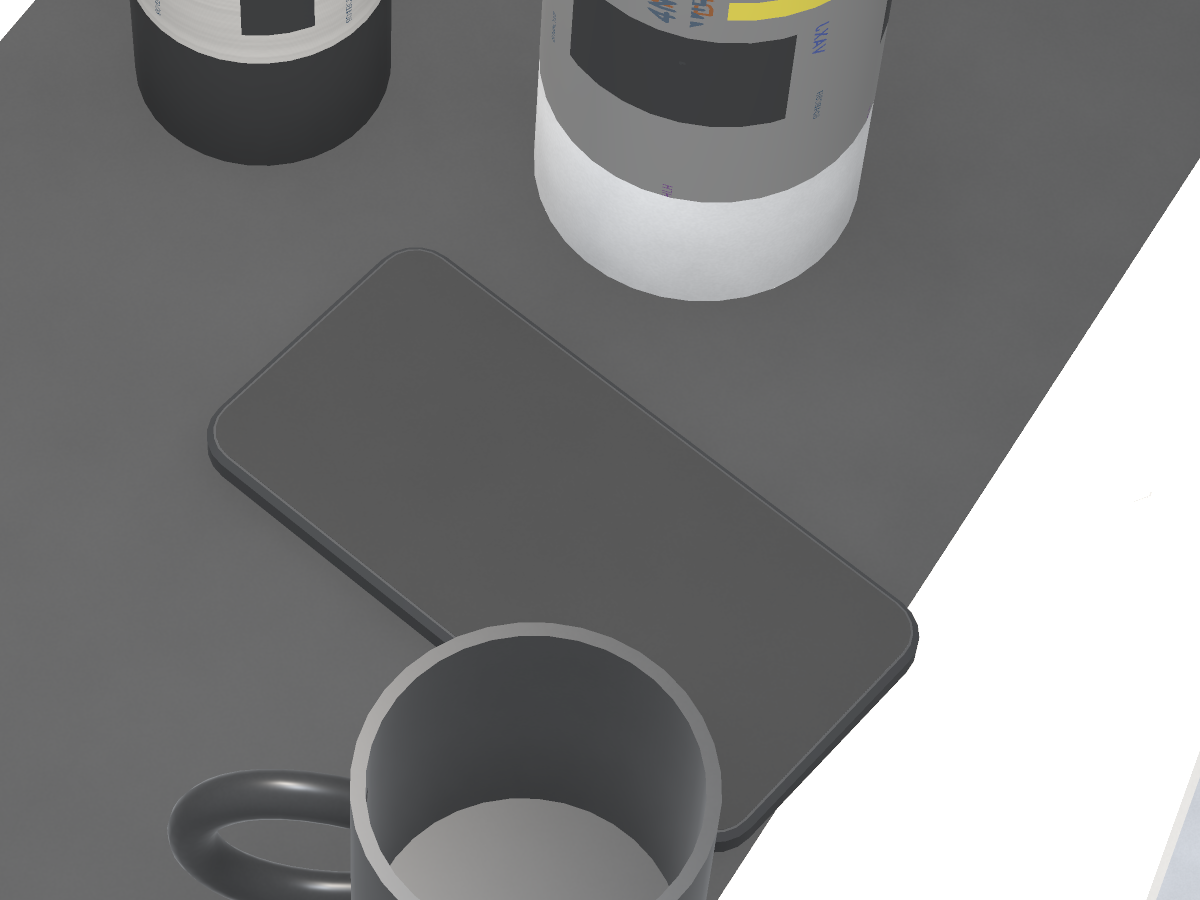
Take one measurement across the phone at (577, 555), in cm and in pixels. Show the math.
Physical size ~ 15.3 cm
Edge pixels: (294, 340), (832, 748)
Size in pixels = sqrt((832 - 294)**2 + (748 - 340)**2) = 675 px
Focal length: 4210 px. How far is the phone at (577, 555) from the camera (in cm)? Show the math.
Depth = focal length * physical size / size in pixels = 4210 * 15.3 / 675 = 95.4 cm
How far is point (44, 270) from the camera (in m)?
0.956
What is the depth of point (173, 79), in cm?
95.6
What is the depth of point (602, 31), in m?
0.889
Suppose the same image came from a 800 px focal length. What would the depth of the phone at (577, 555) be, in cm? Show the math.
Depth = focal length * physical size / size in pixels = 800 * 15.3 / 675 = 18.1 cm
